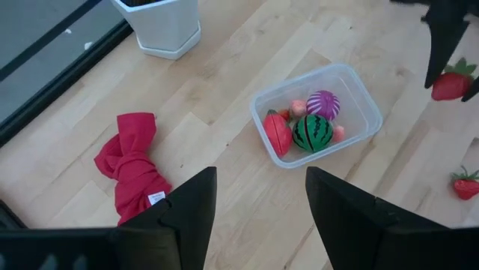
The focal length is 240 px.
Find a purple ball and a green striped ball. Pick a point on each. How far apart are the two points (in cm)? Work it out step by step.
Purple ball: pixel (322, 104), depth ≈ 39.8 cm
Green striped ball: pixel (312, 133), depth ≈ 36.5 cm
Difference across the image ≈ 5.5 cm
Depth difference = 39.8 - 36.5 = 3.3 cm
Distance = √(difference across the image² + depth difference²) = √(5.5² + 3.3²) = 6.4 cm
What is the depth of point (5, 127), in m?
0.409
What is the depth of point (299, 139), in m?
0.375
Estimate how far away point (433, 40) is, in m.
0.258
